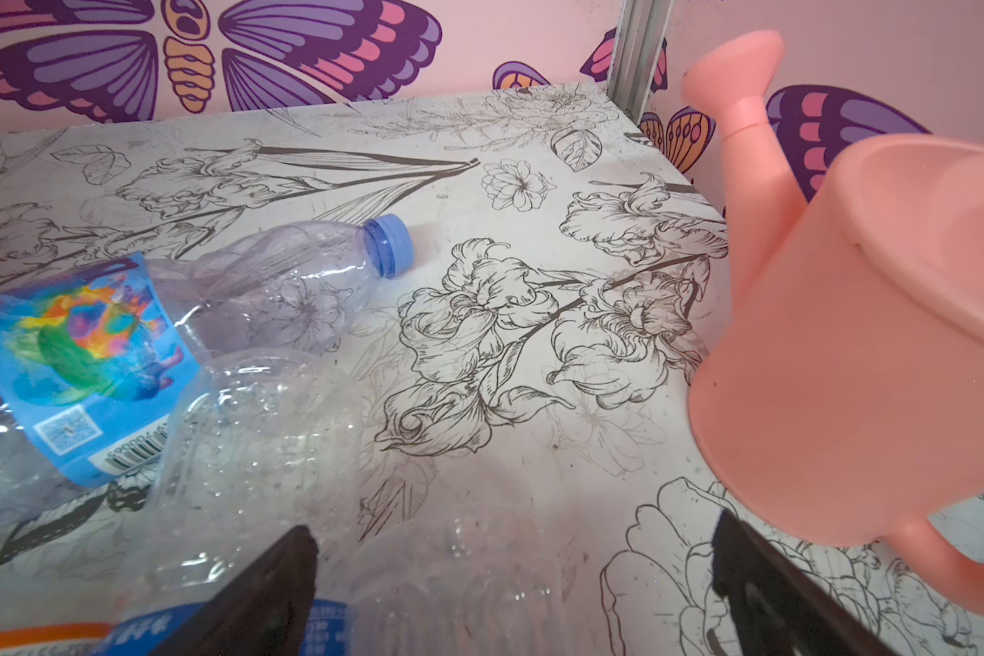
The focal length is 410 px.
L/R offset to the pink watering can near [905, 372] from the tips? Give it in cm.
Close to 10.1 centimetres right.
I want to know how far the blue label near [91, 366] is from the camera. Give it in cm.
Looks like 14.0 centimetres.
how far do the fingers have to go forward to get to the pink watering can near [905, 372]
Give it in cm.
Close to 2.8 centimetres.
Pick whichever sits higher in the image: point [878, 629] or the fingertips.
In the image, the fingertips appear higher than point [878, 629].
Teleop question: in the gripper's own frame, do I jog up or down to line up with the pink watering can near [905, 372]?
The gripper should go up.
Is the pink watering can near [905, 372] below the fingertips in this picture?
No.
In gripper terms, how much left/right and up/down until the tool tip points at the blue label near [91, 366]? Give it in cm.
Approximately 14.6 centimetres left and 1.1 centimetres up.
